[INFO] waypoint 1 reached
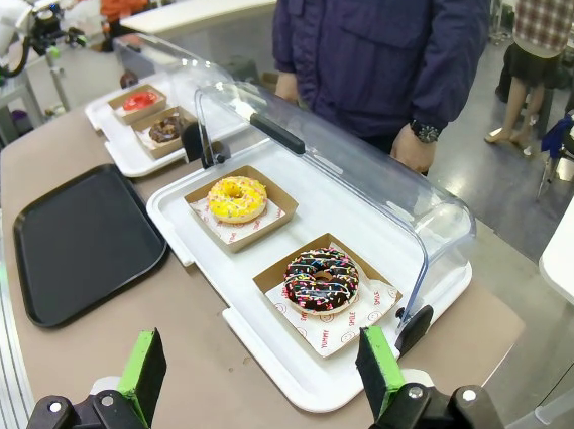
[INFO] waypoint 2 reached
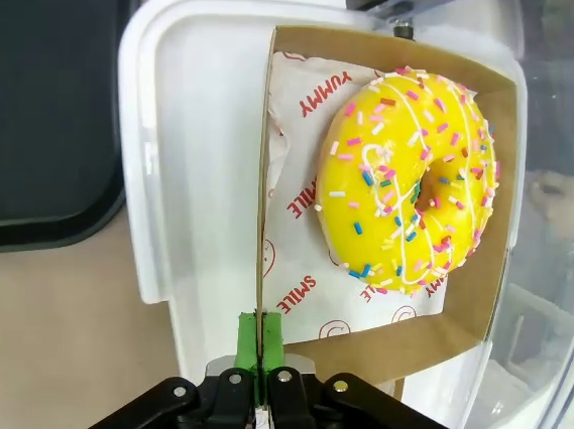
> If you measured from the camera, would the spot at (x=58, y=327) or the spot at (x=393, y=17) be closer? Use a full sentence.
Of the spot at (x=58, y=327) and the spot at (x=393, y=17), the lower depth value goes to the spot at (x=393, y=17).
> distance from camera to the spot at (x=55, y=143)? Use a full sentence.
In this image, the depth of the spot at (x=55, y=143) is roughly 0.182 meters.
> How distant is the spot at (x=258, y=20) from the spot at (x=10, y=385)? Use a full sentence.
As the crow flies, the spot at (x=10, y=385) to the spot at (x=258, y=20) is 0.312 meters.
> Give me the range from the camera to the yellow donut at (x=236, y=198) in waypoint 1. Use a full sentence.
The yellow donut at (x=236, y=198) in waypoint 1 lies at roughly 0.579 meters from the camera.
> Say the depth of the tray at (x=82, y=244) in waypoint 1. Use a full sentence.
The z-distance from the camera to the tray at (x=82, y=244) in waypoint 1 is 0.558 meters.
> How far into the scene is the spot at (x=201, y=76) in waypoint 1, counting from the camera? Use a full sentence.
From where the picture was taken, the spot at (x=201, y=76) in waypoint 1 is about 0.584 meters away.
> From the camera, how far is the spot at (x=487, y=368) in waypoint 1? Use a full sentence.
Looking through the camera, the spot at (x=487, y=368) in waypoint 1 is about 0.376 meters away.
